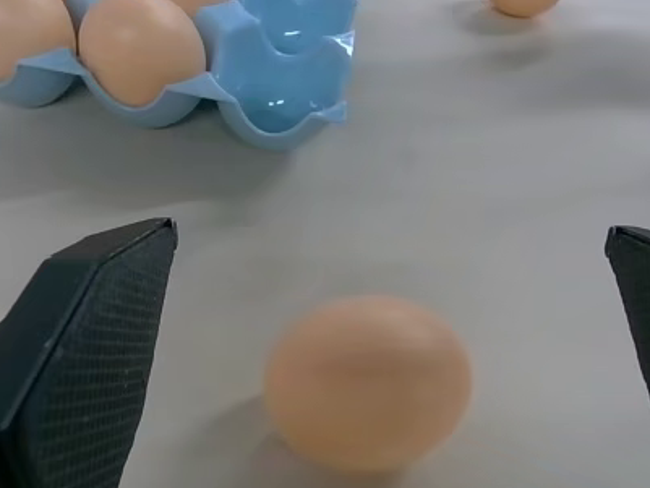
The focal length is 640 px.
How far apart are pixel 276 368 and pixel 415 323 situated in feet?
0.108

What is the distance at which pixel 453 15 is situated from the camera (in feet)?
1.104

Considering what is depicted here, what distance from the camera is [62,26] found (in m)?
0.214

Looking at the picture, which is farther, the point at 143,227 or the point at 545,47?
the point at 545,47

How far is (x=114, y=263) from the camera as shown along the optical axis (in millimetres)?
79

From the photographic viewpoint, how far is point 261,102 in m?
0.225

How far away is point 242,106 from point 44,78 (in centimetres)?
7.2

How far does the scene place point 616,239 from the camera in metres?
0.099

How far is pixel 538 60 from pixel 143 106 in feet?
0.663

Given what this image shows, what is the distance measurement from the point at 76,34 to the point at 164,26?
43mm

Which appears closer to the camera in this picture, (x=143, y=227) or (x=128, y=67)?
(x=143, y=227)

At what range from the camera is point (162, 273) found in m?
0.099

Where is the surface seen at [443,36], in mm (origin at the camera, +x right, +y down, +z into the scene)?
(60, -107, 321)

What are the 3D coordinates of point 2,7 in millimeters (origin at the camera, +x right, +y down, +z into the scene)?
(-106, -78, 208)

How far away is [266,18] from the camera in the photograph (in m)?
0.247

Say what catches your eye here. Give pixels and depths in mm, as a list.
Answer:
- carton (255, 65): 221 mm

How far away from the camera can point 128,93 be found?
0.702 feet

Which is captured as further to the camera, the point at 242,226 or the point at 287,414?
the point at 242,226
